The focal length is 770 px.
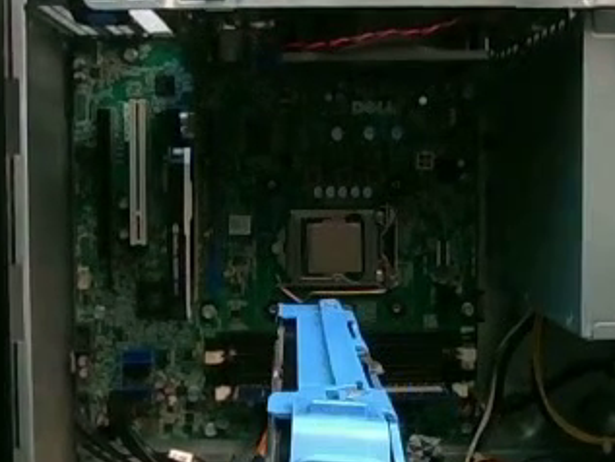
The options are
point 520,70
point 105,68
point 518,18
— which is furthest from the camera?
point 105,68

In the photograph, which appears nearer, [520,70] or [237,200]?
[520,70]

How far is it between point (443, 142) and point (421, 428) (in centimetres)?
17.4

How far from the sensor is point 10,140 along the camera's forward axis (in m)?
0.30

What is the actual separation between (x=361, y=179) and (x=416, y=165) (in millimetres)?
33

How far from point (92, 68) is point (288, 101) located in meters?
0.12

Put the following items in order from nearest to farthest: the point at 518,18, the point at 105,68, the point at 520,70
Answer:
the point at 518,18 < the point at 520,70 < the point at 105,68

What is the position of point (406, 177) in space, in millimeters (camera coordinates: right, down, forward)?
(59, -32, 462)

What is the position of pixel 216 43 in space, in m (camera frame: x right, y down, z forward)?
(-0.053, -0.109, 0.441)

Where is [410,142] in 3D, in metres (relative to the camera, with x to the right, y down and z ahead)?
(0.061, -0.053, 0.461)

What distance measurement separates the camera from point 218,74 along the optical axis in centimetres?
45.3

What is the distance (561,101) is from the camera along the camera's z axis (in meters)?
0.35

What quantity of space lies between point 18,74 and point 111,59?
153mm

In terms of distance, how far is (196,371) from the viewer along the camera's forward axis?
466mm

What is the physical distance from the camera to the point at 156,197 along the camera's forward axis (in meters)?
0.45

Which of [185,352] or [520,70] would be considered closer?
[520,70]

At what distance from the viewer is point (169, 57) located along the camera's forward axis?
452mm

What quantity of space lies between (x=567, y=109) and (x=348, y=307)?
7.34 inches

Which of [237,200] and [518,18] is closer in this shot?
[518,18]

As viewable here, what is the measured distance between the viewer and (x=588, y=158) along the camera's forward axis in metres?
0.32

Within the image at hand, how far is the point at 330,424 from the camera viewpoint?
142 mm

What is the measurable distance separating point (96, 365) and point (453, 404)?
218 mm

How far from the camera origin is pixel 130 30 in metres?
0.42
